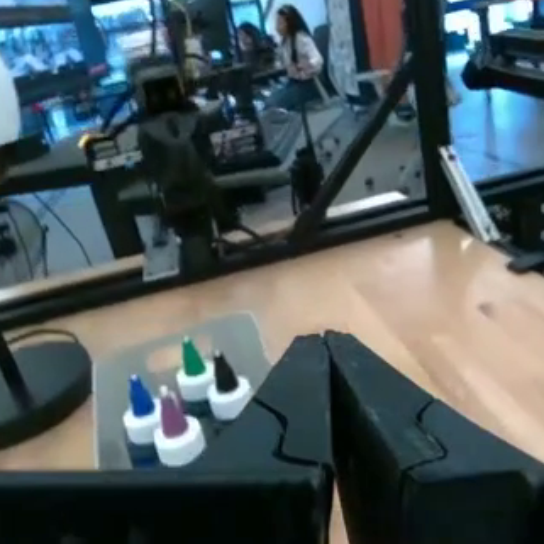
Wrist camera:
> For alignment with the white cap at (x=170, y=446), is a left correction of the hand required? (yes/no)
Yes
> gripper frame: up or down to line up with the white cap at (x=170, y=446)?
Down
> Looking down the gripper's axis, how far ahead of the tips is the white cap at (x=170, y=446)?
~0.15 metres
